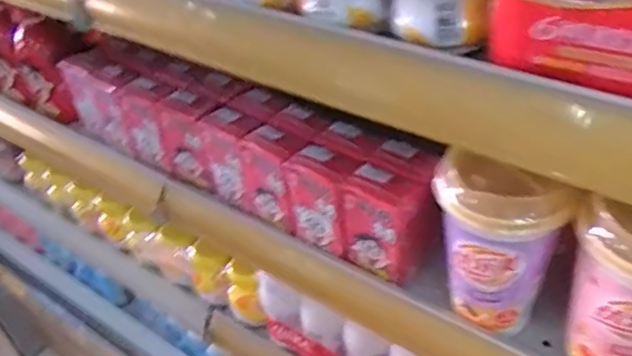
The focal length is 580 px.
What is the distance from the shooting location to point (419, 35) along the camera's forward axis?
295 mm

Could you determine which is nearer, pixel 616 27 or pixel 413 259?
pixel 616 27

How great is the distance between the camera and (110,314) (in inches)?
51.65

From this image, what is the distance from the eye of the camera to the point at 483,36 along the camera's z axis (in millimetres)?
284

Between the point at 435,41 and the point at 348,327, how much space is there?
0.334 metres

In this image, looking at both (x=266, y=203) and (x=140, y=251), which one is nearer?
(x=266, y=203)

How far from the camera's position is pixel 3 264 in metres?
1.361

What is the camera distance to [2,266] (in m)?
1.350

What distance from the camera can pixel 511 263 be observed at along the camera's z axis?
1.115ft

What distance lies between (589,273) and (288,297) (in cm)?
33.0

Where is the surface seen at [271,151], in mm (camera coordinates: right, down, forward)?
(-34, -21, 459)

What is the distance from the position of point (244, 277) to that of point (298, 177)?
9.56 inches

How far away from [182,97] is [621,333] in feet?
1.290

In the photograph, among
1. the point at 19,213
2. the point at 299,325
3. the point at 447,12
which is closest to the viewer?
the point at 447,12

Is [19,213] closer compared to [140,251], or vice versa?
[140,251]

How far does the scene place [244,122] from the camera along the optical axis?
48.3 cm

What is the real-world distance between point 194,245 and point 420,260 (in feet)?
1.083

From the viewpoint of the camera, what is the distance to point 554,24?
0.800 ft

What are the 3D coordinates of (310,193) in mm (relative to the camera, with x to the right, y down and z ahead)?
(-4, 12, 444)

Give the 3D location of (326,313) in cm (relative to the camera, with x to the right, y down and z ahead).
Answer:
(1.0, 12.8, 55.4)

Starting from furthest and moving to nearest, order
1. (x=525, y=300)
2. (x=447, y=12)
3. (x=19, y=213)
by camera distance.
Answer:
(x=19, y=213)
(x=525, y=300)
(x=447, y=12)

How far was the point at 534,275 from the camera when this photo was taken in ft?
1.181

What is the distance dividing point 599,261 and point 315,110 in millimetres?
258
